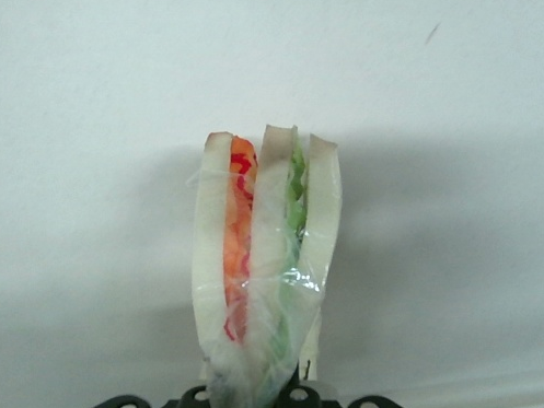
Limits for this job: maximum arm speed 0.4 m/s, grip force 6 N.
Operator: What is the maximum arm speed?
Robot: 0.4 m/s
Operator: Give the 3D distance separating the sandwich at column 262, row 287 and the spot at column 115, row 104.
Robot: 0.120 m.
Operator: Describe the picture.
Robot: A sandwich with orange-red and green fillings, in clear wrap, is seen against a plain pale background, with black gripper parts at the bottom edge.
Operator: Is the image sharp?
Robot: No, it is somewhat soft and grainy.
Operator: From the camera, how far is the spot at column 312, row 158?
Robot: 0.145 m.
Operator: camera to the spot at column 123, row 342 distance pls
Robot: 0.220 m.
